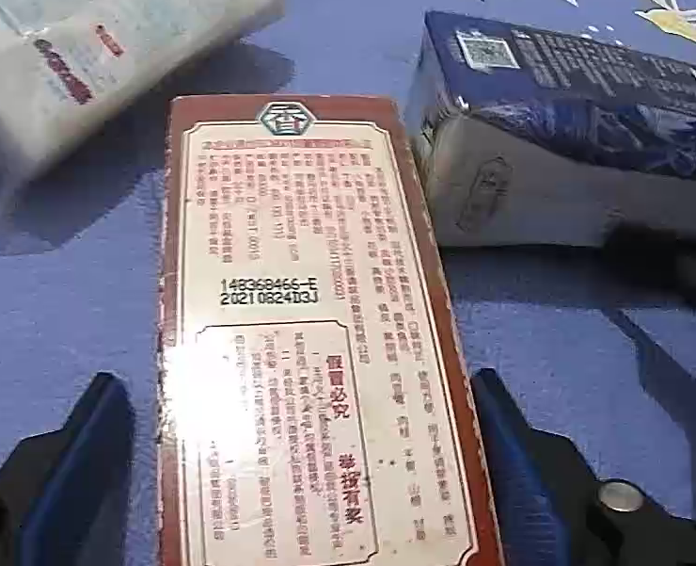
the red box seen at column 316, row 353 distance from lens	0.107m.
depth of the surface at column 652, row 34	0.245m.
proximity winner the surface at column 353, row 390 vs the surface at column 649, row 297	The surface at column 353, row 390.
